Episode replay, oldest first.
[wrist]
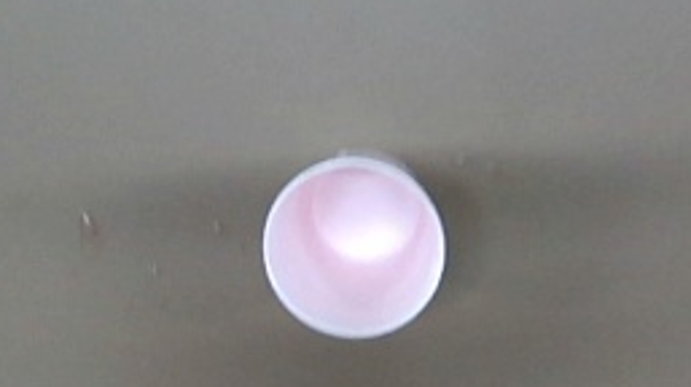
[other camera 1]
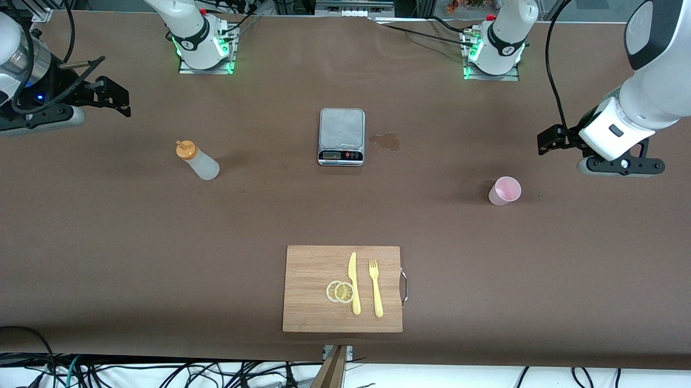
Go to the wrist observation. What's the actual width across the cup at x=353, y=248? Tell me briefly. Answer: 85mm wide.
